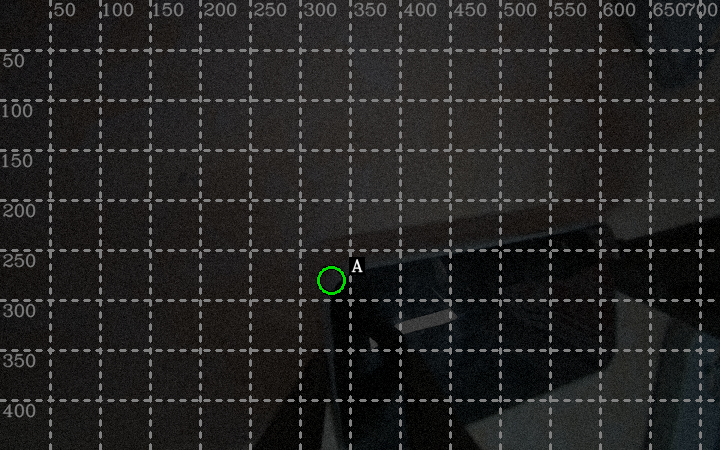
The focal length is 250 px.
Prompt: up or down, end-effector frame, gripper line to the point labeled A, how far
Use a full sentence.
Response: In the gripper's frame, the point labeled A's up/down displacement from the approach line is 3.1 cm up.

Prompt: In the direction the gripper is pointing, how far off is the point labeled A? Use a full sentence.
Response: Counting only the direction the gripper points, the point labeled A is ahead of the jaw tips by 1.0 cm.

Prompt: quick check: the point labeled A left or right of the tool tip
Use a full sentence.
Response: In the photo, the point labeled A is found to the left of the gripper.

